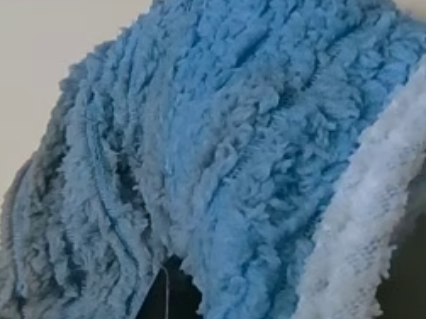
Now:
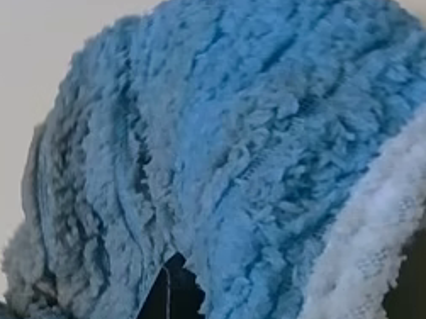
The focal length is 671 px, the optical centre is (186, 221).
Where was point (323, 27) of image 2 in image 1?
moved
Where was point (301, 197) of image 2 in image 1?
moved
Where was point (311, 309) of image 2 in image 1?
moved
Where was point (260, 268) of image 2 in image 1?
moved
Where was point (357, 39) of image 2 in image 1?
moved
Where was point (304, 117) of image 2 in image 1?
moved
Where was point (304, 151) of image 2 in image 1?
moved
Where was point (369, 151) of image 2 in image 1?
moved
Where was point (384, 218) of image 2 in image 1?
moved
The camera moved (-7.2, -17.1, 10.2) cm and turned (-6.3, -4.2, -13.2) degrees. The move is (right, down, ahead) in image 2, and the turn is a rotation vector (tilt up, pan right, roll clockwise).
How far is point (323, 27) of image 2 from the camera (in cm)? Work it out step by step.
Same point in image 1: it moved, so can't triangulate
Depth by eye ≈ 10.1 cm
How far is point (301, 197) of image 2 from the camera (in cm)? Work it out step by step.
Same point in image 1: it moved, so can't triangulate
Depth by eye ≈ 8.9 cm
